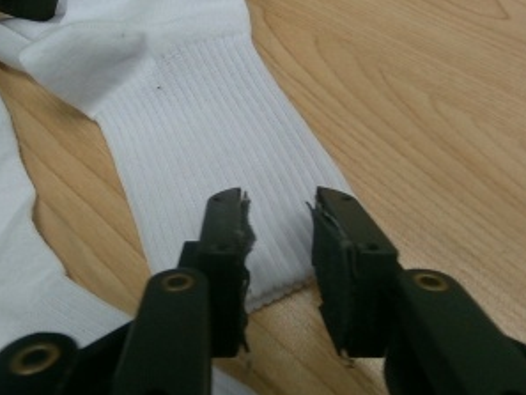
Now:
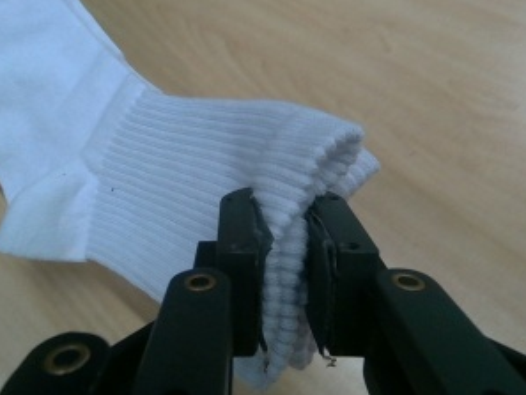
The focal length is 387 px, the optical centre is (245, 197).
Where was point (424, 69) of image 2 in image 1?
out of view
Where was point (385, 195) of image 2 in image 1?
[516, 250]
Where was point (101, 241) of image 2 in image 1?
hidden
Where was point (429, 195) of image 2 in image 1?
out of view
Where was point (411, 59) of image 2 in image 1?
out of view
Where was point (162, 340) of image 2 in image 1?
on the gripper
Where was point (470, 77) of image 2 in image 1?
out of view
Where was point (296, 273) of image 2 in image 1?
moved
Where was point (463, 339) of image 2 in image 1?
on the gripper
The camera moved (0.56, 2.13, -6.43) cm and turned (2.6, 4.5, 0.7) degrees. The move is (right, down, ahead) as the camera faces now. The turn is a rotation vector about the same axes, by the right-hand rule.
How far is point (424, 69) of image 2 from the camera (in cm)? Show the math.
Same point in image 1: out of view, so can't triangulate
Depth ≈ 21.8 cm
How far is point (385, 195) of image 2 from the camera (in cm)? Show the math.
Same point in image 1: (516, 250)
Lens distortion: small
With the camera's turn undone = (516, 250) rotated by (-2.6, -4.5, -0.7) degrees = (475, 262)
Disparity in x = 475 - 385 = 90 px
Pixels from centre = 475 - 245 = 230 px
Depth = (focal length * move right - pixels from centre * move ahead) / disparity = (387 * 0.56 - 230 * (-6.43)) / 90 = (216.72 - (-1478.9)) / 90 = 1695.62 / 90 = 18.8 cm
